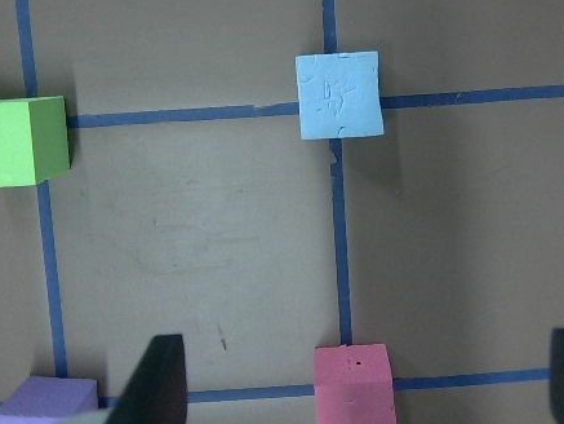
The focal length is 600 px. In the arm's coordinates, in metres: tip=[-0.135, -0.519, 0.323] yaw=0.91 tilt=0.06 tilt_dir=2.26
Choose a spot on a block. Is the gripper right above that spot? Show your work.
Block: at (1, 142)
Where the gripper would land: (330, 178)
Offset right in the image ~ -0.234 m
Offset up in the image ~ 0.039 m
Image right, in the arm's axes = (cos(yaw), sin(yaw)) = (cos(0.91), sin(0.91)) = (0.614, 0.790)
Image up, in the arm's axes = (-sin(yaw), cos(yaw)) = (-0.790, 0.614)
Move = offset right * image right + offset up * image up = -0.234 * (0.614, 0.790) + 0.039 * (-0.790, 0.614) = (-0.174, -0.161) m
Goal = tip + move = (-0.135, -0.519) + (-0.174, -0.161) = (-0.309, -0.680) m
Length of the move = sqrt((-0.174)**2 + (-0.161)**2) = 0.237 m
Lined up (within 0.02 m)? 0.237 >= 0.02, so no
